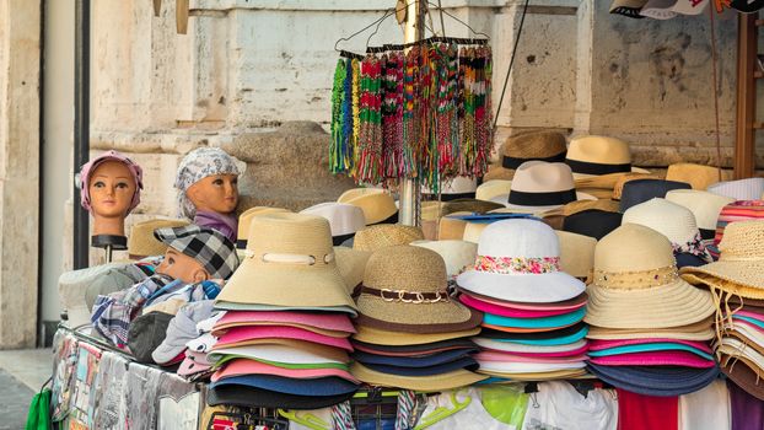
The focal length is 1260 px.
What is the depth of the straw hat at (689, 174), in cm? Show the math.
Edges: (666, 172), (720, 180)
Physical size ≈ 28.9 cm
Size in the image = √((720 - 666)² + (180 - 172)²) = 55 px
Depth = focal length × physical size / size in the image = 1260 × 28.9 / 55 = 662.1 cm
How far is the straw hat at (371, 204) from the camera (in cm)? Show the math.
Edges: (336, 200), (394, 198)
Physical size ≈ 25.3 cm
Size in the image = √((394 - 336)² + (200 - 198)²) = 58 px
Depth = focal length × physical size / size in the image = 1260 × 25.3 / 58 = 549.6 cm
